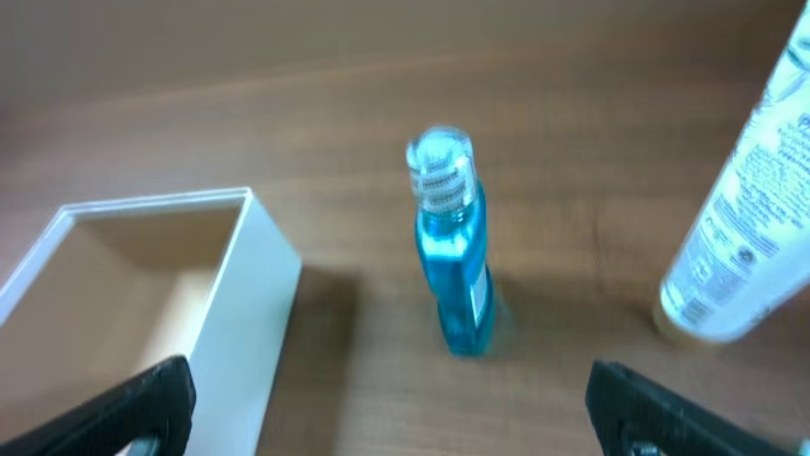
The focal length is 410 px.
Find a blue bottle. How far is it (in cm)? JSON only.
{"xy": [448, 190], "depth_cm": 19.3}
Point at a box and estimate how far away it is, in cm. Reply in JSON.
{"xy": [156, 276], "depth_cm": 41.5}
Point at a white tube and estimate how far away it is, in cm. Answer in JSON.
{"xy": [741, 265], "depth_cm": 20.2}
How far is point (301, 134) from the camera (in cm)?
51.0
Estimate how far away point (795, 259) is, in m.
0.183
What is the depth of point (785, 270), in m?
0.190
